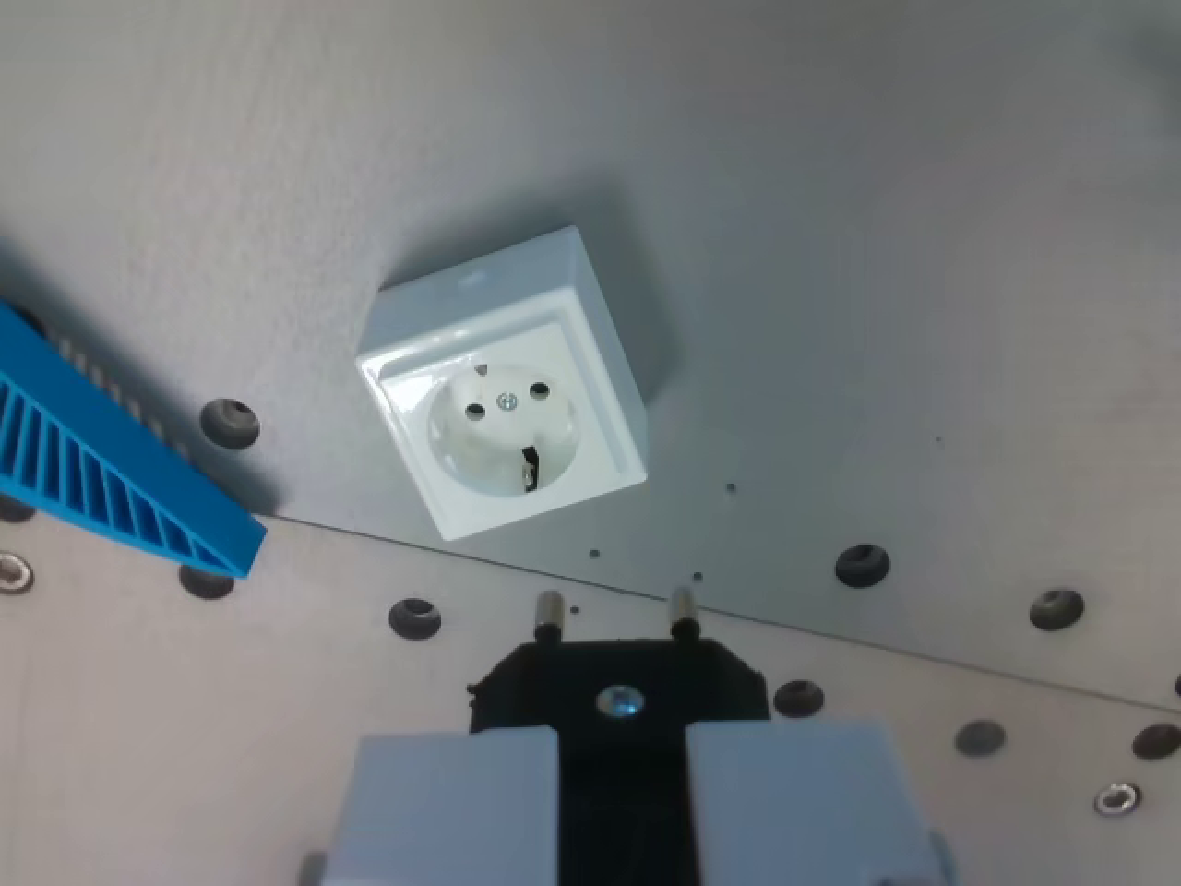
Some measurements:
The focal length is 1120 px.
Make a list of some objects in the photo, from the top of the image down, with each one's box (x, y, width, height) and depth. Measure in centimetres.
1. white power socket: [356, 227, 292, 314]; 30.3 cm
2. blue plastic part: [0, 305, 266, 273]; 31.9 cm

